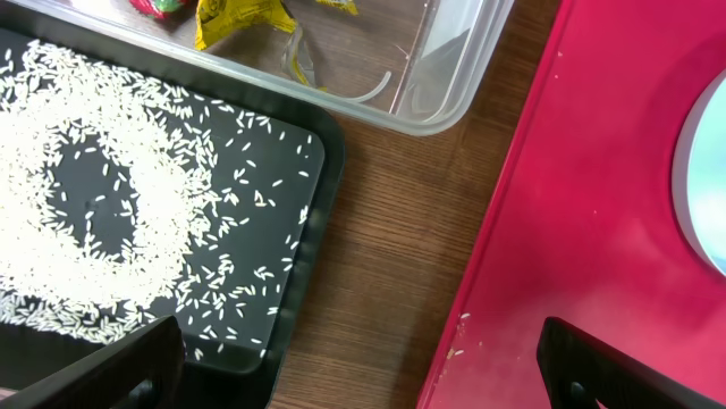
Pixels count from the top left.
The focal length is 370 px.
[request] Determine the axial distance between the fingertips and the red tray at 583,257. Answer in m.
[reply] 0.148 meters ahead.
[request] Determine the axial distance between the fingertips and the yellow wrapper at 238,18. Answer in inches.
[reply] Approx. 5.4 inches.
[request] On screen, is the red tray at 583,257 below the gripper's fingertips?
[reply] Nope.
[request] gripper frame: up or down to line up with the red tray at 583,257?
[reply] Go down.
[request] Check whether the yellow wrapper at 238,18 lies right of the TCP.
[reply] nope
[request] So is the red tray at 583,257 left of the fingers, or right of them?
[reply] It's right for the red tray at 583,257.
